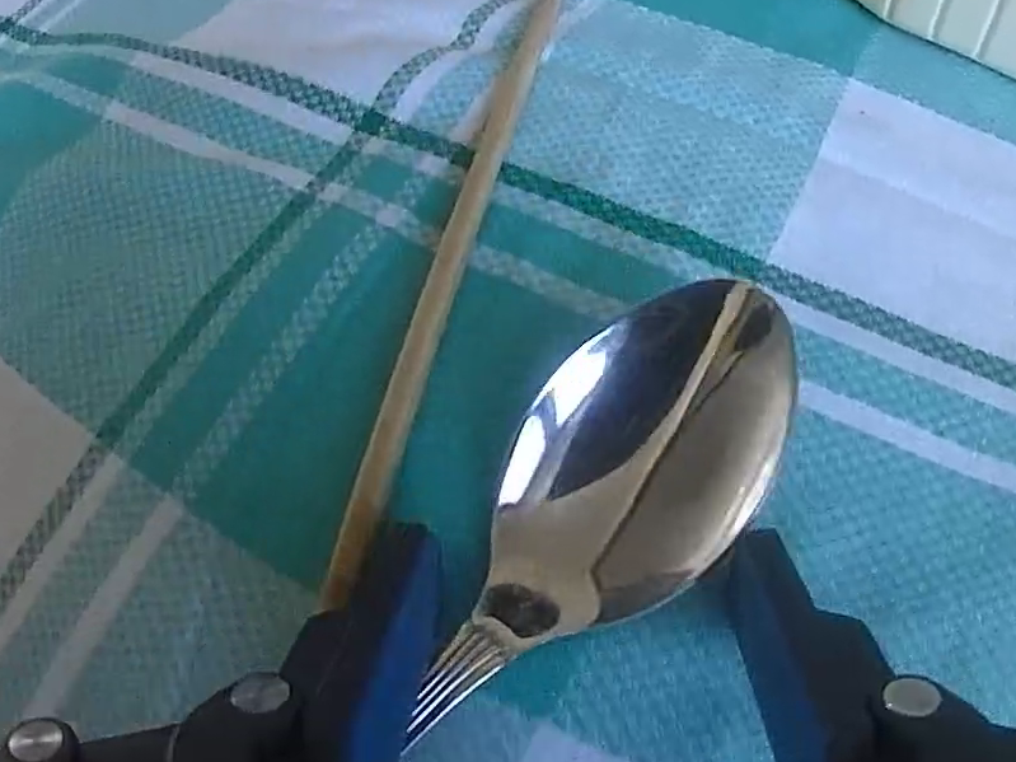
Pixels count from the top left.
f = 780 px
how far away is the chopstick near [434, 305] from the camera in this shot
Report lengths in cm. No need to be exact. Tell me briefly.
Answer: 15 centimetres or so.
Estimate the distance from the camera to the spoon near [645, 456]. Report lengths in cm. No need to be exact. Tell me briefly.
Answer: 11 centimetres, roughly.
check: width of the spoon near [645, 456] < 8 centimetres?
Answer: Yes.
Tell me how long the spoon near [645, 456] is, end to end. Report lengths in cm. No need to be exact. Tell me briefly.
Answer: I make the spoon near [645, 456] about 7 centimetres.
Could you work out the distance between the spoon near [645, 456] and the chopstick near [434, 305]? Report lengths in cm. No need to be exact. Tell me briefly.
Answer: My estimate is 6 centimetres.
